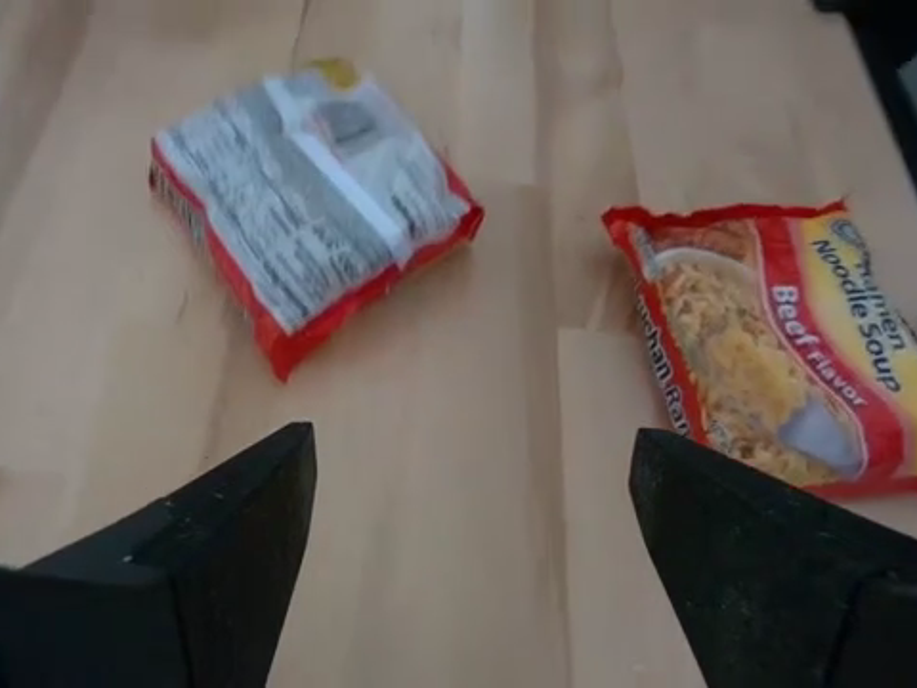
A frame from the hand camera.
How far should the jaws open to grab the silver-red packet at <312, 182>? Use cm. 10.4 centimetres
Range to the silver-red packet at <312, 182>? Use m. 0.251 metres
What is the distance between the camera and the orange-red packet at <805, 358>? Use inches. 8.8 inches
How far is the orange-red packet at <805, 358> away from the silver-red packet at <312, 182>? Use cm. 20.0 centimetres
